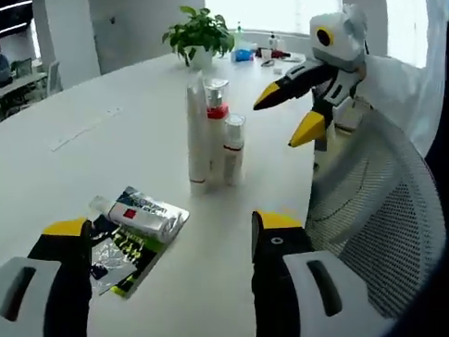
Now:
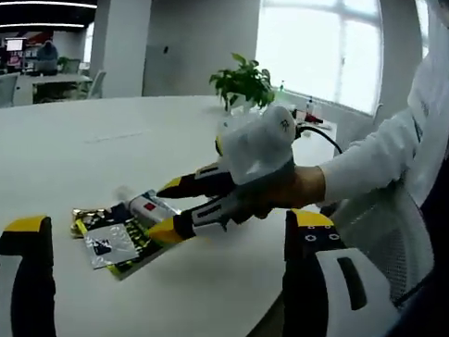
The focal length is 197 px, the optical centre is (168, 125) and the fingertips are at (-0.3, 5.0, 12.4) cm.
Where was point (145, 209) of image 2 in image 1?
[126, 218]
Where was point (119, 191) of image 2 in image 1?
[96, 202]
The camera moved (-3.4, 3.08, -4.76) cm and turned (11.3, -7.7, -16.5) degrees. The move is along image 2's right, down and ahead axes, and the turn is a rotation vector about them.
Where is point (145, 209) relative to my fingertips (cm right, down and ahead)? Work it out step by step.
In image 1: (126, 218)
Lens distortion: noticeable, but triangulation still works here
Corrected for the turn = (126, 218) rotated by (-11.3, 7.7, 16.5) degrees = (117, 253)
Parallax in y = 253 - 209 = 44 px
Pixels from centre = 253 - 125 = 128 px
Depth = (focal length × move down - pixels from centre × move ahead) / parallax = (197 × 3.08 - 128 × (-4.76)) / 44 = (606.76 - (-609.28)) / 44 = 1216.04 / 44 = 27.6 cm
Right of the camera ≈ -3.5 cm
Down from the camera ≈ 12.7 cm
Offset = (right, down, depth) - fingertips = (-3.5, 12.7, 27.6) - (-0.3, 5.0, 12.4) = (-3.2, 7.7, 15.2) cm
Would the fingertips close on that exact spot? no
